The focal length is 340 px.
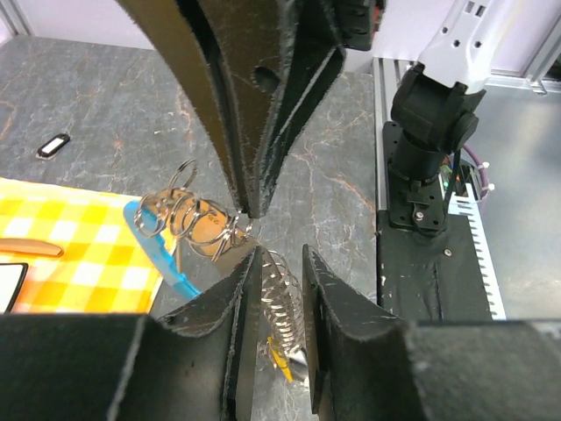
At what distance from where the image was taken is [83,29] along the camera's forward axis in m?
0.683

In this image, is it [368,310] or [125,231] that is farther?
[125,231]

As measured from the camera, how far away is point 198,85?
0.104 meters

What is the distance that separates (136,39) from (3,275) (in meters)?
0.533

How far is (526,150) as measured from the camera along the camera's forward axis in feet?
1.689

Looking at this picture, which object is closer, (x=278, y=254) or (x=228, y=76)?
(x=228, y=76)

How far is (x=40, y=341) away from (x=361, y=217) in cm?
41.2

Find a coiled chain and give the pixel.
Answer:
(282, 303)

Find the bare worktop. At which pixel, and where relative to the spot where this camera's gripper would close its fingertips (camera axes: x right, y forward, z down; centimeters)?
(114, 96), offset (-27.9, 41.0, -20.7)

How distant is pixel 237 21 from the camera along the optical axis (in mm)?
77

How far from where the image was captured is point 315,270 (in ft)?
0.383

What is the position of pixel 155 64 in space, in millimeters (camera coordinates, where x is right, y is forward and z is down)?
(-237, 623, -269)

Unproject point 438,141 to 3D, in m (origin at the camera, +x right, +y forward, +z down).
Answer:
(0.162, 0.362, -0.074)

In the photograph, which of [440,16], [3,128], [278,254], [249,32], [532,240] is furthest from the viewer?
[440,16]

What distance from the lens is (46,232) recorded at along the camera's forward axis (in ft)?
1.275

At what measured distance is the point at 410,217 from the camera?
41.7 centimetres

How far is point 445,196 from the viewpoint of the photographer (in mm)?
410

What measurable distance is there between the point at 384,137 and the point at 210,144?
0.255 meters

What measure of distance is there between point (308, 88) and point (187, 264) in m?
0.292
